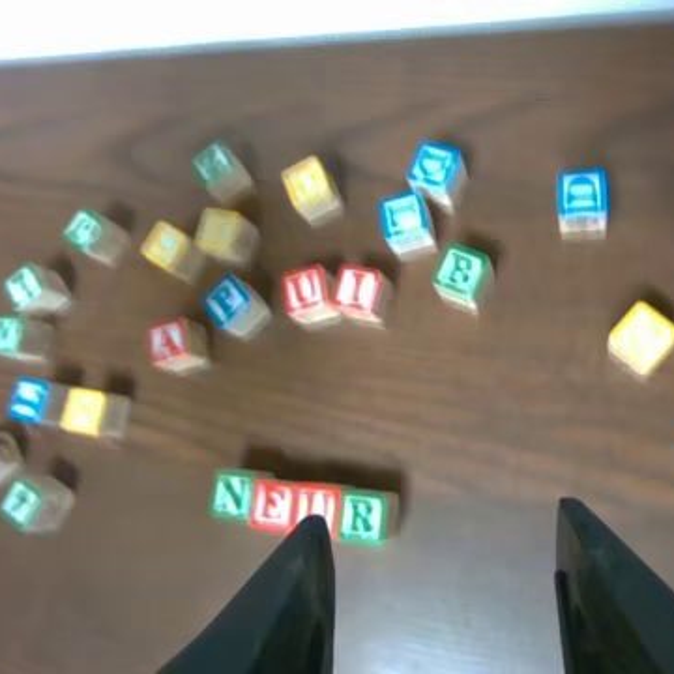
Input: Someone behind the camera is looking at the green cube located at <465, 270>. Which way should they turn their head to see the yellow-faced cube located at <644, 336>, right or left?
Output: right
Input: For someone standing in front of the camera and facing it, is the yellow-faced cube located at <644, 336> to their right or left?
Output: left
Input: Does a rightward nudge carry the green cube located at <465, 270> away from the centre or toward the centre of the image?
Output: away from the centre
